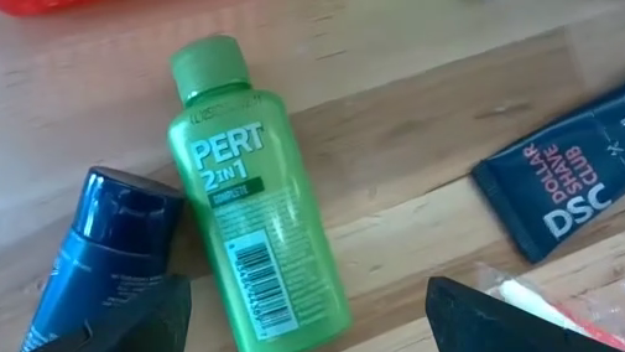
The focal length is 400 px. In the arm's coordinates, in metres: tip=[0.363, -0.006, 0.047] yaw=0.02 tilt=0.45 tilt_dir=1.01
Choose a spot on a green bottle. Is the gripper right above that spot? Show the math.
Green bottle: pixel (256, 223)
Spot straight below the gripper: (298, 293)
Error right in the picture ≈ -0.013 m
Error up in the picture ≈ 0.020 m
Picture right, in the arm's axes = (cos(yaw), sin(yaw)) = (cos(0.02), sin(0.02)) = (1.000, 0.020)
Picture up, in the arm's axes = (-sin(yaw), cos(yaw)) = (-0.020, 1.000)
Move = error right × picture right + error up × picture up = -0.013 × (1.000, 0.020) + 0.020 × (-0.020, 1.000) = (-0.013, 0.020) m
Target = tip + move = (0.363, -0.006) + (-0.013, 0.020) = (0.350, 0.014) m
Length of the move = √((-0.013)² + 0.020²) = 0.024 m
Lined up (within 0.02 m)? 0.024 ≥ 0.02, so no
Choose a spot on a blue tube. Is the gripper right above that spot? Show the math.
Blue tube: pixel (100, 253)
Spot straight below the gripper: (298, 293)
Error right in the picture ≈ -0.055 m
Error up in the picture ≈ 0.012 m
Picture right, in the arm's axes = (cos(yaw), sin(yaw)) = (cos(0.02), sin(0.02)) = (1.000, 0.020)
Picture up, in the arm's axes = (-sin(yaw), cos(yaw)) = (-0.020, 1.000)
Move = error right × picture right + error up × picture up = -0.055 × (1.000, 0.020) + 0.012 × (-0.020, 1.000) = (-0.055, 0.011) m
Target = tip + move = (0.363, -0.006) + (-0.055, 0.011) = (0.308, 0.005) m
Length of the move = √((-0.055)² + 0.011²) = 0.056 m
Lined up (within 0.02 m)? 0.056 ≥ 0.02, so no
